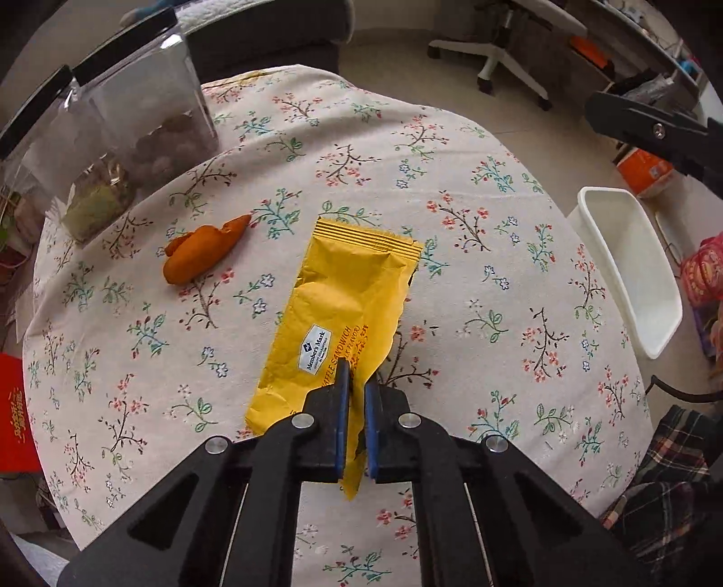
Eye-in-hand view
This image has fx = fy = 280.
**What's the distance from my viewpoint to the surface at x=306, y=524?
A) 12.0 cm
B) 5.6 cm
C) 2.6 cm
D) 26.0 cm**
A

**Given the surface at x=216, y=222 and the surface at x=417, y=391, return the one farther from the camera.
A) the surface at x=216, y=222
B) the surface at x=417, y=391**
A

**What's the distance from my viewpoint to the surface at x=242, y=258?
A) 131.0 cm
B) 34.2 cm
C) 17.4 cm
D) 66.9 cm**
C

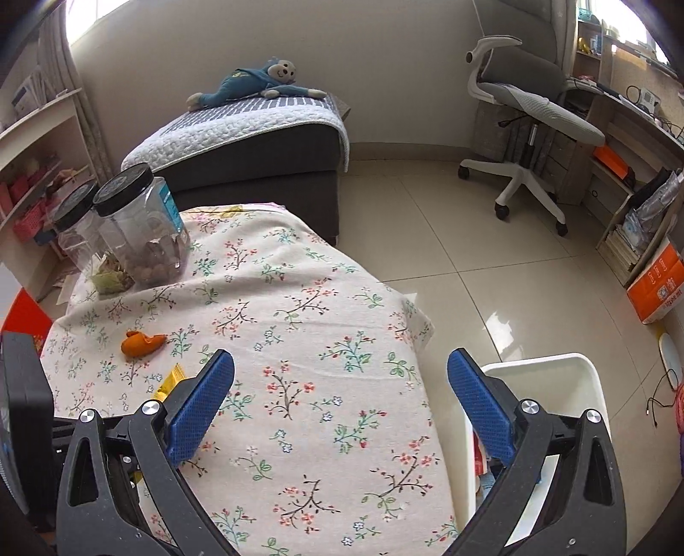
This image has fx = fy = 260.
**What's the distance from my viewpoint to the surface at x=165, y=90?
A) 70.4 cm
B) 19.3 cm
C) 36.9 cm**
A

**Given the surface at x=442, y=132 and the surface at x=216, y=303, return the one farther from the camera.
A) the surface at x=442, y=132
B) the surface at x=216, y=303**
A

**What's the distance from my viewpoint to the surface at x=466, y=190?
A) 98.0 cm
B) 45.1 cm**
A

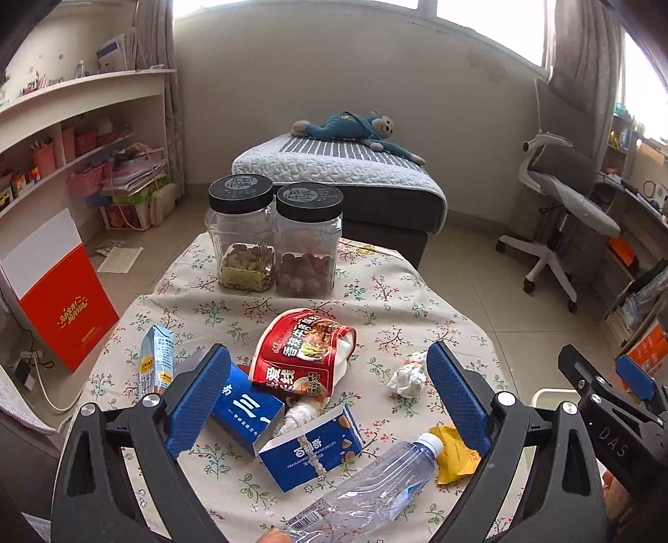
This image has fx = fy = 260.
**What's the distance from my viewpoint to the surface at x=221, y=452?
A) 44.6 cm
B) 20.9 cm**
B

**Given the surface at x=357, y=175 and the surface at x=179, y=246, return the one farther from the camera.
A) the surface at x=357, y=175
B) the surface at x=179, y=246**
B

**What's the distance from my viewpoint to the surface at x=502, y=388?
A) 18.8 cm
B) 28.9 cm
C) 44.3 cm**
B

